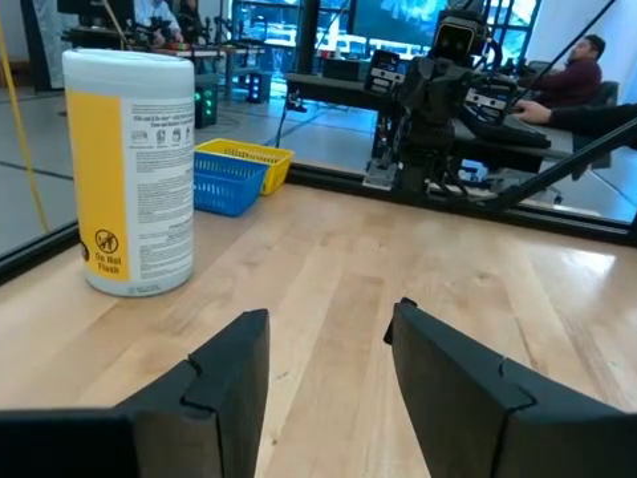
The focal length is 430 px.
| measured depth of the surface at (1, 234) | 217.1 cm |
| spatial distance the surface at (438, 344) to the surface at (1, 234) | 270.5 cm |
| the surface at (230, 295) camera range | 43.4 cm |
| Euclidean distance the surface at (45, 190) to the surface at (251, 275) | 301.2 cm |
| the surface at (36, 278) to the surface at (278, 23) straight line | 517.2 cm |
